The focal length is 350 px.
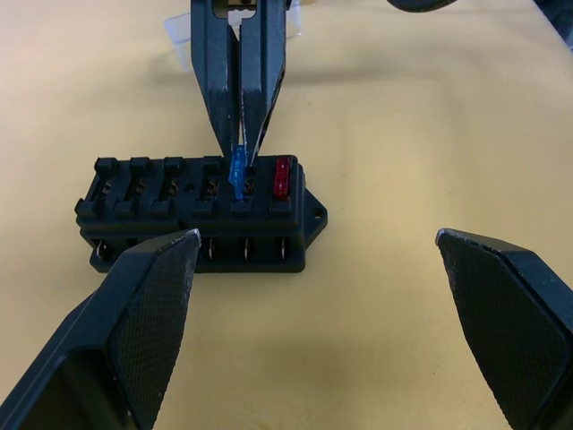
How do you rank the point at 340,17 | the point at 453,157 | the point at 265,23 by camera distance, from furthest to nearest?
1. the point at 340,17
2. the point at 453,157
3. the point at 265,23

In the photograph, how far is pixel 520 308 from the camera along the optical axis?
0.218ft

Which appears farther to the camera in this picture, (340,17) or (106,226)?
(340,17)

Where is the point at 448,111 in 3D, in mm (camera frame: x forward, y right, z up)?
(204, 93, 59)

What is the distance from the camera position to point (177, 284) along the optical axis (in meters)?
0.09

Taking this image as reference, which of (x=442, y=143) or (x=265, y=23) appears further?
(x=442, y=143)

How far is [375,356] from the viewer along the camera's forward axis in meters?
0.13

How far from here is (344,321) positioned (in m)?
0.14

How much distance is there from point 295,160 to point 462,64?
0.16 meters

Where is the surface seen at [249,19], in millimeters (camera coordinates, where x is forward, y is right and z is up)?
(125, -13, 69)

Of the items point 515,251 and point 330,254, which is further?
point 330,254

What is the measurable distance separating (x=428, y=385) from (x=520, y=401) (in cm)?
5.6

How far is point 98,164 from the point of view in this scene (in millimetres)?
154

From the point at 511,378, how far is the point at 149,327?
0.239ft

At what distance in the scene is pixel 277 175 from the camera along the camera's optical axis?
5.63 inches

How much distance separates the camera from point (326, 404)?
0.407 ft

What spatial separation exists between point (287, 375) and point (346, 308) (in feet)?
0.11

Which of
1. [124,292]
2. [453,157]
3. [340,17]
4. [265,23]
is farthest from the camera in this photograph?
[340,17]

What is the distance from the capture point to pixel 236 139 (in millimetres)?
147

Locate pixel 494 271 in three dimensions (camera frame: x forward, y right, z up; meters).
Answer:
(0.074, 0.044, -0.012)

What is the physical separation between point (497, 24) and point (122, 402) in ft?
1.03

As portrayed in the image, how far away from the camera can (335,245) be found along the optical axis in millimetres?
159

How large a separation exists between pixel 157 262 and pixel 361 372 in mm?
89
